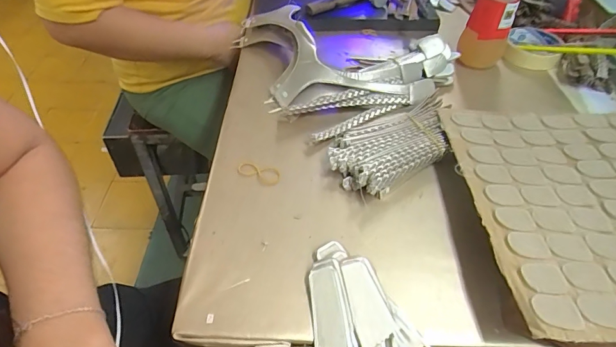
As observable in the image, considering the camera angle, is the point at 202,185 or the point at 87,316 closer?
the point at 87,316

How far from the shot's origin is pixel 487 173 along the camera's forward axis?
0.385 metres

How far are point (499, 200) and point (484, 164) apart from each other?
4.8 cm

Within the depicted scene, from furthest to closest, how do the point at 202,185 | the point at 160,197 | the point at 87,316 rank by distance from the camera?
the point at 202,185 → the point at 160,197 → the point at 87,316

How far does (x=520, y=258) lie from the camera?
1.031 ft

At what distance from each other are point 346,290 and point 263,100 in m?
0.297

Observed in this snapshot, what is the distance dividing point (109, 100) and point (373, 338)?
1.592 meters

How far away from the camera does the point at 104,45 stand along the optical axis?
580 millimetres

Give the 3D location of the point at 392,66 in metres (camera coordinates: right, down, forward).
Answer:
(0.115, -0.144, 0.520)

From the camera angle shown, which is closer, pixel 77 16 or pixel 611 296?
pixel 611 296

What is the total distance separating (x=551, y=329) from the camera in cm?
27.0

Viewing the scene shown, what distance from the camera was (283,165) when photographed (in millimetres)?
446

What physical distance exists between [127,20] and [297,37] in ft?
0.832

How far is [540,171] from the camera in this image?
393 millimetres

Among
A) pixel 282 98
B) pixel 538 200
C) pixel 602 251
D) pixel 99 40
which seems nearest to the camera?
pixel 602 251

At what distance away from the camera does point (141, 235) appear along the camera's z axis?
1219 millimetres

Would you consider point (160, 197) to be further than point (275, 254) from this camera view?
Yes

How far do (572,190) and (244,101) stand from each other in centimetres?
39.2

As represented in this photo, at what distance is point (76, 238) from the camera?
298 mm

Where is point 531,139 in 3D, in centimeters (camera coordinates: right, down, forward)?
(25.1, -3.8, 43.3)

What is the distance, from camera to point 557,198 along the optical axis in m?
0.367

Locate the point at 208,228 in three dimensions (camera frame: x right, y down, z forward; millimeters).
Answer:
(-98, 54, 380)

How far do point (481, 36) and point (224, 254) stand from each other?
0.465 m
